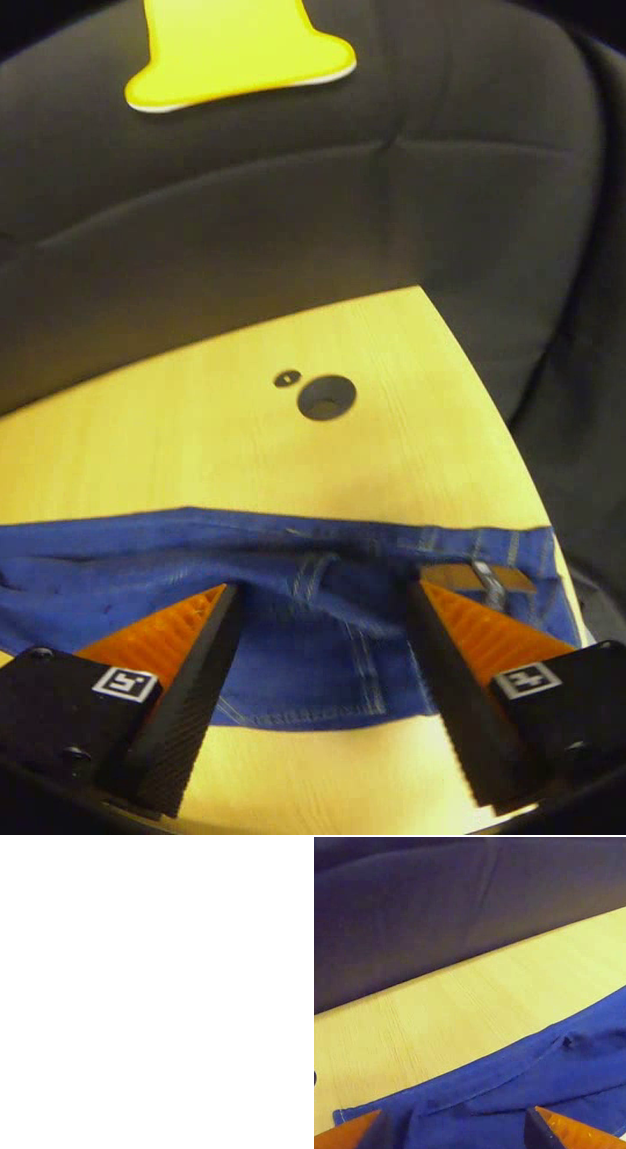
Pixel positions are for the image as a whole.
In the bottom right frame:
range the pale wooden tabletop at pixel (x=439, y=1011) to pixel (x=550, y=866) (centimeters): 31.6
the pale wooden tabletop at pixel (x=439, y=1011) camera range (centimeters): 41.3
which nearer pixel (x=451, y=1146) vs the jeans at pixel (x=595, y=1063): pixel (x=451, y=1146)
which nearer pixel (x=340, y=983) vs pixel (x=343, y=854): pixel (x=343, y=854)
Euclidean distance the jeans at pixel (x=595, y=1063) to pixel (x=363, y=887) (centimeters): 36.0
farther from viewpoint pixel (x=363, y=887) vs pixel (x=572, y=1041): pixel (x=572, y=1041)
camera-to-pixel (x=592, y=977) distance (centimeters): 45.2
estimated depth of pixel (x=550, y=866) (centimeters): 39.0
